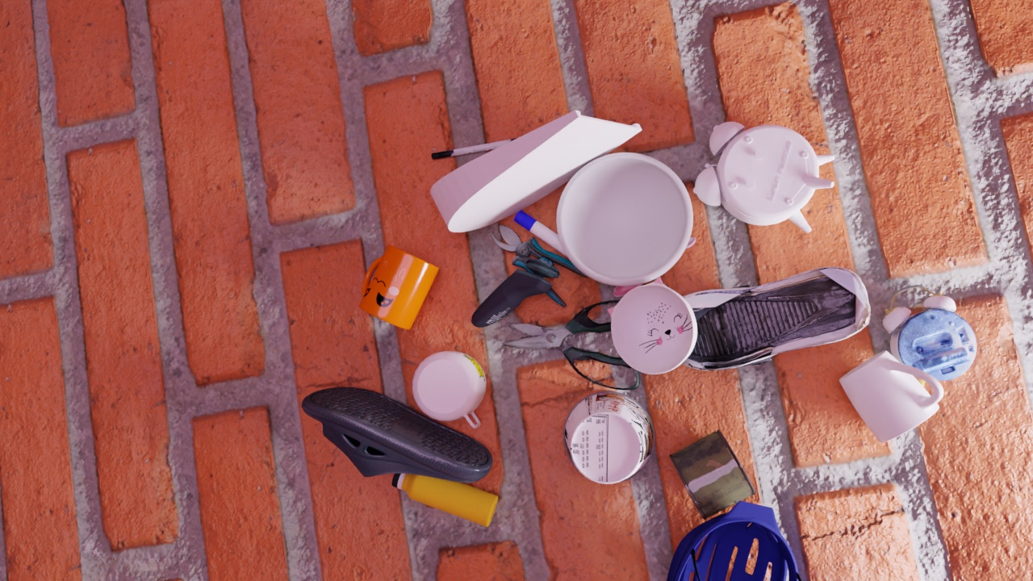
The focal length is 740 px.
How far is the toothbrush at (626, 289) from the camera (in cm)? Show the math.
Edge pixels: (613, 295), (696, 240)
Real size across the view ≈ 13.5 cm
Size in the image = √((696 - 613)² + (295 - 240)²) = 100 px
Distance from the camera = focal length · real size / size in the image = 740 · 13.5 / 100 = 99.9 cm
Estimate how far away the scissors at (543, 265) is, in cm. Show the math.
Edge pixels: (493, 241), (564, 300)
Real size across the view ≈ 12.9 cm
Size in the image = √((564 - 493)² + (300 - 241)²) = 92 px
Distance from the camera = focal length · real size / size in the image = 740 · 12.9 / 92 = 103.8 cm
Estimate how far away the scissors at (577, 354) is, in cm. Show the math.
Edge pixels: (509, 325), (640, 382)
Real size across the view ≈ 19.5 cm
Size in the image = √((640 - 509)² + (382 - 325)²) = 143 px
Distance from the camera = focal length · real size / size in the image = 740 · 19.5 / 143 = 100.9 cm
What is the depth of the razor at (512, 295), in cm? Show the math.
Edge pixels: (471, 322), (561, 298)
Real size across the view ≈ 12.7 cm
Size in the image = √((561 - 471)² + (322 - 298)²) = 93 px
Distance from the camera = focal length · real size / size in the image = 740 · 12.7 / 93 = 101.1 cm
